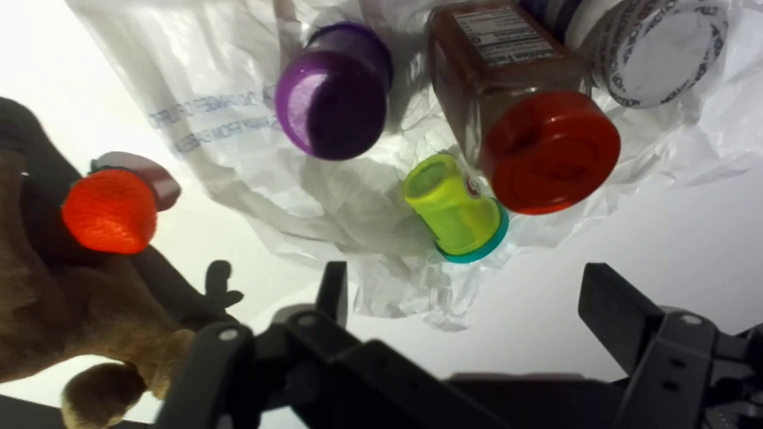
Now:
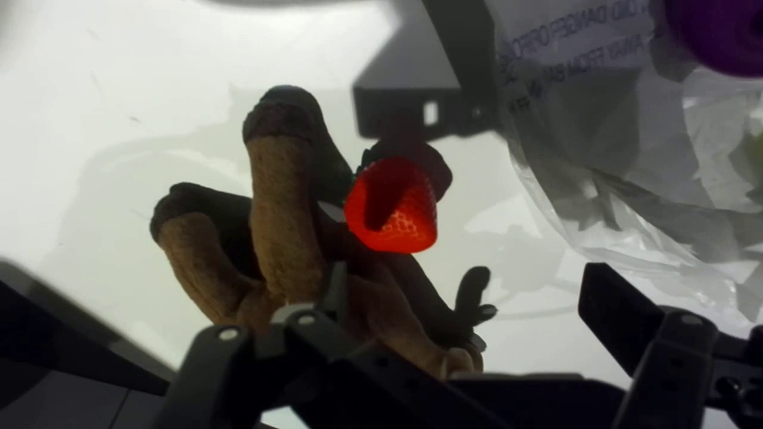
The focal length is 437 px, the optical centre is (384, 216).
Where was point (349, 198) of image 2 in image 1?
[66, 203]
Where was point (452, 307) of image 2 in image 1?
[203, 293]
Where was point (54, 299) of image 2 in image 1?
out of view
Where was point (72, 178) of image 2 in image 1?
out of view
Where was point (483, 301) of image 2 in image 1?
[229, 288]
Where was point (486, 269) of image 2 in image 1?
[227, 262]
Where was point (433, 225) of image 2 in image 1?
[146, 231]
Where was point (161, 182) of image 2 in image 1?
out of view
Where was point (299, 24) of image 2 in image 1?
[4, 44]
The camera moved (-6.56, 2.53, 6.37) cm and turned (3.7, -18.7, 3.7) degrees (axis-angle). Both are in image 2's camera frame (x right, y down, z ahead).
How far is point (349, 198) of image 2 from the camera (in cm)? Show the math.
In image 1: (66, 203)
Lens distortion: small
With the camera's turn undone = (66, 203) rotated by (-3.7, 18.7, -3.7) degrees = (248, 245)
Shift in x = 248 - 349 = -101 px
Pixels from centre = 248 - 384 = -136 px
Depth = (focal length * move right - pixels from centre * move ahead) / shift = (437 * (-6.56) - (-136) * 6.37) / (-101) = (-2866.72 - (-866.32)) / (-101) = -2000.4 / (-101) = 19.8 cm
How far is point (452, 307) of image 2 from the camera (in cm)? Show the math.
In image 1: (203, 293)
Lens distortion: small
With the camera's turn undone = (203, 293) rotated by (-3.7, 18.7, -3.7) degrees = (359, 322)
Shift in x = 359 - 452 = -93 px
Pixels from centre = 359 - 384 = -25 px
Depth = (focal length * move right - pixels from centre * move ahead) / shift = (437 * (-6.56) - (-25) * 6.37) / (-93) = (-2866.72 - (-159.25)) / (-93) = -2707.47 / (-93) = 29.1 cm
